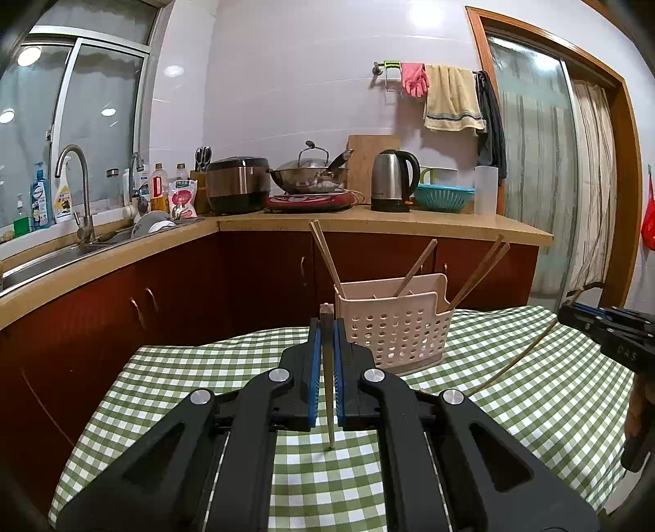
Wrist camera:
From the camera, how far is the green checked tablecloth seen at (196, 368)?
37.6 cm
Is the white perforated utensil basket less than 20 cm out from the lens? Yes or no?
No
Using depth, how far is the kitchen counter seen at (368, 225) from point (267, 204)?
41.9 cm
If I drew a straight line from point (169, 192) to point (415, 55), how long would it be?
141.6 cm
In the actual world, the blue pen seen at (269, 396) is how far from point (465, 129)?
Can't see any blue pen
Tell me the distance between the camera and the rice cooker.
92.3 cm
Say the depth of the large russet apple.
Not in frame
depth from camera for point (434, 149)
108.1 cm
